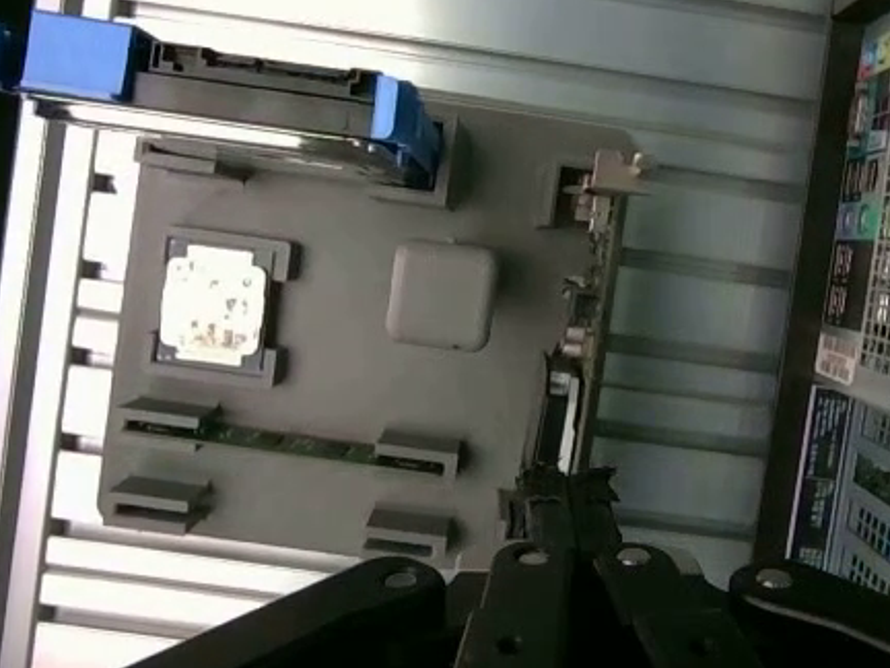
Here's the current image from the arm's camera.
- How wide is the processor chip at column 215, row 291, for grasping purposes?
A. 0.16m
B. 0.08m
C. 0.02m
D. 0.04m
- D
